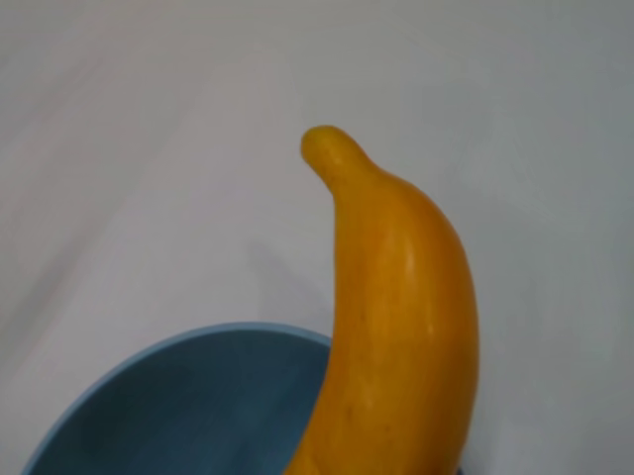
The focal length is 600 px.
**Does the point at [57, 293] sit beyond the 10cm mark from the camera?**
Yes

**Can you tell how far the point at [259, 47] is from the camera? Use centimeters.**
40.0cm

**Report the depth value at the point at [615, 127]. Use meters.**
0.313m

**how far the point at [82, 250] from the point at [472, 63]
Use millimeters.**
251mm

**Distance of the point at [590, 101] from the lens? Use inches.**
12.7in

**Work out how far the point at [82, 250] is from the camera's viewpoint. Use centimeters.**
34.7cm

